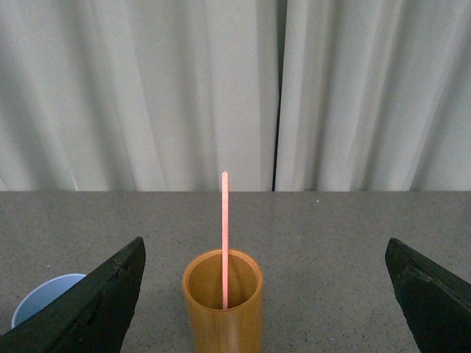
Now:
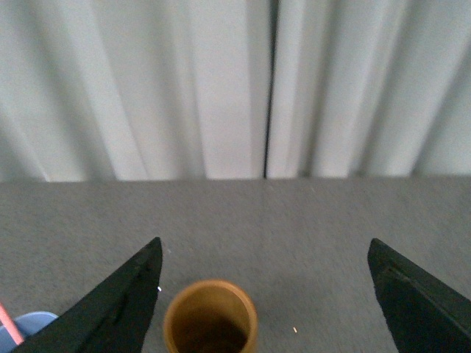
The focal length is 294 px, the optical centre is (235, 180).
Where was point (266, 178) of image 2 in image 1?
[275, 191]
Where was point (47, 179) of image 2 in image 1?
[77, 189]
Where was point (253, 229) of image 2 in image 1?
[262, 232]
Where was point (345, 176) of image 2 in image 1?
[348, 190]
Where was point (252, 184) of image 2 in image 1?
[262, 195]
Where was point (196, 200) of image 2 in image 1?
[209, 208]
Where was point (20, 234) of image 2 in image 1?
[51, 232]
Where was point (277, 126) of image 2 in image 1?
[285, 141]
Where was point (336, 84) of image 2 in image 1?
[337, 105]
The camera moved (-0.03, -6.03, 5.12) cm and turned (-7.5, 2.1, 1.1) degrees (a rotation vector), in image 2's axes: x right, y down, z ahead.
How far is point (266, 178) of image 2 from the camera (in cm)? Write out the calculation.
Match in image 1: (275, 191)
Lens distortion: small
Without the rotation = (275, 191) rotated by (7.5, -2.1, -1.1) degrees = (264, 152)
Shift in y = 152 - 178 = -26 px
Pixels from centre = 152 - 180 = -28 px
Depth = (focal length * move down - pixels from centre * move ahead) / shift = (294 * (-6.03) - (-28) * 5.12) / (-26) = (-1772.82 - (-143.36)) / (-26) = -1629.46 / (-26) = 62.7 cm
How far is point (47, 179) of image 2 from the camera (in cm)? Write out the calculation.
Match in image 1: (77, 189)
Lens distortion: small
Without the rotation = (77, 189) rotated by (7.5, -2.1, -1.1) degrees = (62, 153)
Shift in y = 153 - 179 = -26 px
Pixels from centre = 153 - 180 = -27 px
Depth = (focal length * move down - pixels from centre * move ahead) / shift = (294 * (-6.03) - (-27) * 5.12) / (-26) = (-1772.82 - (-138.24)) / (-26) = -1634.58 / (-26) = 62.9 cm
